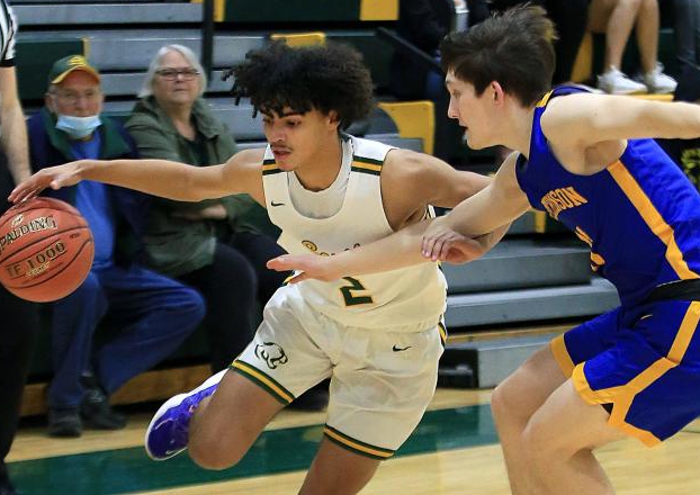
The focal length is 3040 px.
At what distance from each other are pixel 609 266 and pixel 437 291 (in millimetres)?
1116

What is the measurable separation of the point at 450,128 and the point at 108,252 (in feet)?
13.9

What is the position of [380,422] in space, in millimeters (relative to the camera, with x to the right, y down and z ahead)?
(81, 460, 7988)

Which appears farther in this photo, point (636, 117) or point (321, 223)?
point (321, 223)

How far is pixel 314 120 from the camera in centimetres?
771

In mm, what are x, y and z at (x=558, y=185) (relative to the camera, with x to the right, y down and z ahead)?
(476, -142, 6933)

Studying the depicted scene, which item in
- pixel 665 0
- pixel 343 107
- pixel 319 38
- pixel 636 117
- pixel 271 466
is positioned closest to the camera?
pixel 636 117

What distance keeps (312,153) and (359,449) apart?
0.80 metres

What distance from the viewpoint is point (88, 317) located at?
42.8 ft

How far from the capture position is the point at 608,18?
1890cm

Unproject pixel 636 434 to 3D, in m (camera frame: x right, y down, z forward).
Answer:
(0.65, 0.43, 6.90)

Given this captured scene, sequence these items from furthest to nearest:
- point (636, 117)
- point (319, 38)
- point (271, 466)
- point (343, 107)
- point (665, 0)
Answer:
point (665, 0), point (319, 38), point (271, 466), point (343, 107), point (636, 117)

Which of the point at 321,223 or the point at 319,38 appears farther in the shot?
the point at 319,38

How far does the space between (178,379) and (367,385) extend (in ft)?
20.2

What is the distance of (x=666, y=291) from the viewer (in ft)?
22.6

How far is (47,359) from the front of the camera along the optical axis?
1332 cm

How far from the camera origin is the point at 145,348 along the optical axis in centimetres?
1340

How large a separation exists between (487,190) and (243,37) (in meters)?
10.2

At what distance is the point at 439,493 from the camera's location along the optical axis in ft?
35.8

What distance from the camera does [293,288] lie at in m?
8.28

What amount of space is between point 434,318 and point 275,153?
817mm

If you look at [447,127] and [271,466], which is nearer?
[271,466]

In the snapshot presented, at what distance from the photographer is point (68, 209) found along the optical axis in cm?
897
